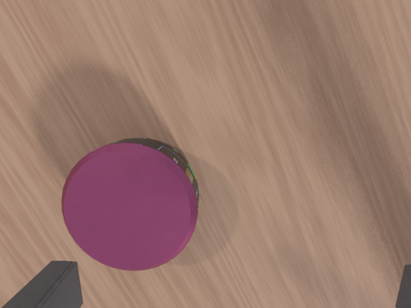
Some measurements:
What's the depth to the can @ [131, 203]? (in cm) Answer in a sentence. The image puts the can @ [131, 203] at a depth of 14 centimetres.
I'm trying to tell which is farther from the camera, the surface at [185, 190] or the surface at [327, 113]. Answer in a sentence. For the surface at [185, 190] versus the surface at [327, 113], the deeper object is the surface at [327, 113].
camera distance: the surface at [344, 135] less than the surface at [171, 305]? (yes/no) yes
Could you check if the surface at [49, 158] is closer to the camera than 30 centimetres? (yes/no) yes
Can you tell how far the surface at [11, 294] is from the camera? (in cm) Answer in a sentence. From where the picture was taken, the surface at [11, 294] is about 20 centimetres away.
